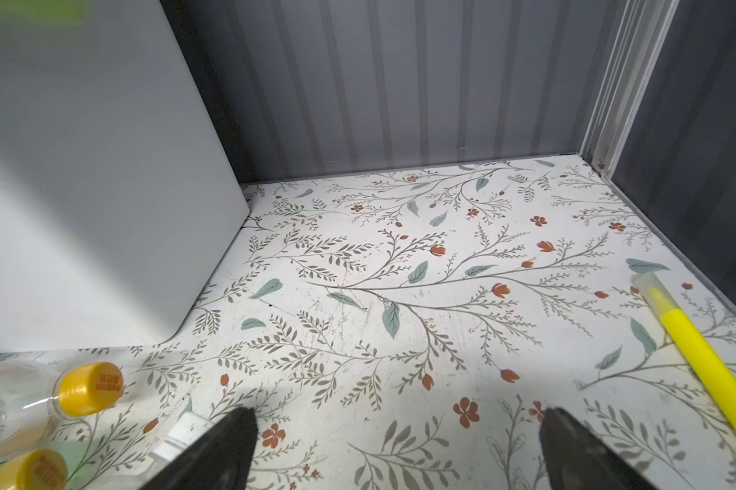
Question: How much space is there between your fingertips and the yellow marker at [690, 339] (cm)?
Answer: 22.2

